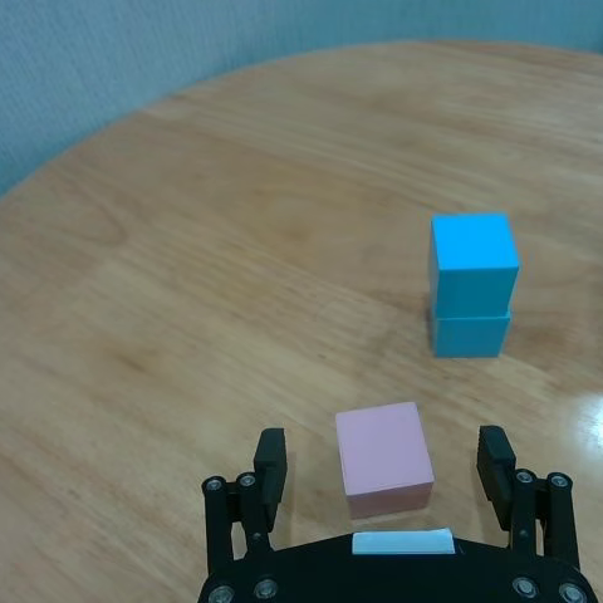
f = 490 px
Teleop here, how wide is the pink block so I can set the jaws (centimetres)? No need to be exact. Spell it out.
Three centimetres.
